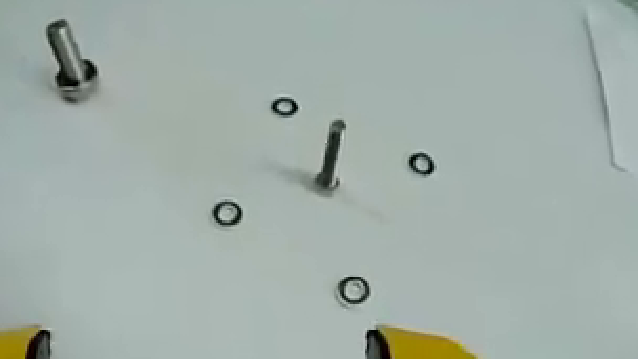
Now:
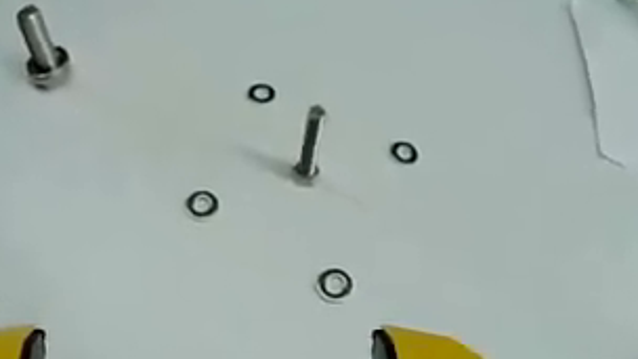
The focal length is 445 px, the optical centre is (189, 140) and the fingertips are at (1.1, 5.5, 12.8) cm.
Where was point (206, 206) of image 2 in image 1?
[231, 215]
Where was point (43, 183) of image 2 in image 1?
[69, 192]
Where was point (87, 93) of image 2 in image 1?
[113, 105]
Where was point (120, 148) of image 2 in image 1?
[146, 159]
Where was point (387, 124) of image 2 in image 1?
[405, 136]
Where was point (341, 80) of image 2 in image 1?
[360, 94]
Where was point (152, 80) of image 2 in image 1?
[176, 94]
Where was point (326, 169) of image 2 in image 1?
[346, 180]
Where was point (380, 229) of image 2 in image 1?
[399, 239]
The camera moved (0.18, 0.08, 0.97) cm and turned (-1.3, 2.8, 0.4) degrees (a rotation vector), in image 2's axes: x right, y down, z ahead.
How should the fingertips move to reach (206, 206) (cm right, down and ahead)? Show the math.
In image 1: (231, 215)
Lens distortion: small
Corrected for the turn = (231, 215) rotated by (1.3, -2.8, -0.4) degrees = (210, 204)
Parallax in x = 210 − 206 = 4 px, too small to triangulate
Depth by eye ≈ 26.6 cm
Right of the camera = (x − centre x) × depth / focal length = (206 − 189) × 26.6 / 445 = 1.0 cm
Down from the camera = (y − centre y) × depth / focal length = (206 − 140) × 26.6 / 445 = 3.9 cm
Offset = (right, down, depth) − fingertips = (1.0, 3.9, 26.6) − (1.1, 5.5, 12.8) = (-0.1, -1.6, 13.8) cm
Between the fingers? no
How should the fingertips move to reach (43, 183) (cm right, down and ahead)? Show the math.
In image 1: (69, 192)
Lens distortion: small
Corrected for the turn = (69, 192) rotated by (1.3, -2.8, -0.4) degrees = (46, 183)
Parallax in x = 46 − 43 = 3 px, too small to triangulate
Depth by eye ≈ 28.8 cm
Right of the camera ≈ -9.9 cm
Down from the camera ≈ 2.9 cm
Offset = (right, down, depth) − fingertips = (-9.9, 2.9, 28.8) − (1.1, 5.5, 12.8) = (-11.0, -2.6, 16.0) cm
Between the fingers? no
